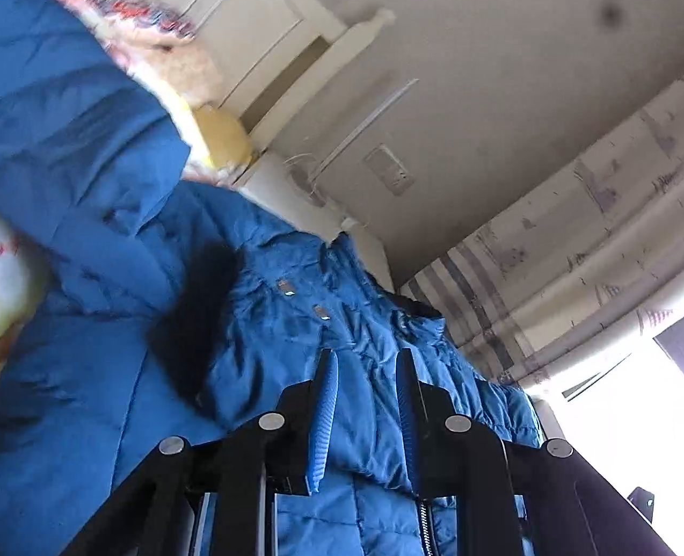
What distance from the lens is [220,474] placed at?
6.3 cm

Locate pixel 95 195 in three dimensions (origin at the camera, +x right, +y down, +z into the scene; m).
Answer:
(-0.119, -0.039, 0.123)

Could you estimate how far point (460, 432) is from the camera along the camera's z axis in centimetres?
7.1

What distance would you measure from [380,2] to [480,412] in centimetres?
107.6

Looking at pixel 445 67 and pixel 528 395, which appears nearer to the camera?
pixel 528 395

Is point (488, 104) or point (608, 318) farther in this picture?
point (488, 104)

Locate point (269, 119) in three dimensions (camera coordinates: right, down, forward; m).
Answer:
(-0.230, -0.485, 0.925)

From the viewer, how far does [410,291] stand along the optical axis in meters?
0.986

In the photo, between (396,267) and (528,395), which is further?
(396,267)

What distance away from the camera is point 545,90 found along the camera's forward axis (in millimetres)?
874

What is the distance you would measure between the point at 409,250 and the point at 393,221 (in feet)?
0.453

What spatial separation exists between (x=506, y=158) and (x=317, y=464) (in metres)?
1.206

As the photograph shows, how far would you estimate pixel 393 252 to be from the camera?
1233 mm

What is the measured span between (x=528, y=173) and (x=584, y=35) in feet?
2.123

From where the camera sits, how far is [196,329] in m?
0.180

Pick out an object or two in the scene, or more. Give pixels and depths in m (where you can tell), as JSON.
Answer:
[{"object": "large blue quilted jacket", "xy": [271, 331], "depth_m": 0.197}, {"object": "patterned pillow", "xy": [152, 31]}, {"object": "cream headboard", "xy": [260, 4], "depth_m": 0.716}, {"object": "striped curtain", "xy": [609, 224], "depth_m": 0.708}, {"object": "blue sleeve", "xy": [46, 112]}]

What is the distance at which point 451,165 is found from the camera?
3.443ft

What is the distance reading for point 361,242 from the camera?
41.07 inches
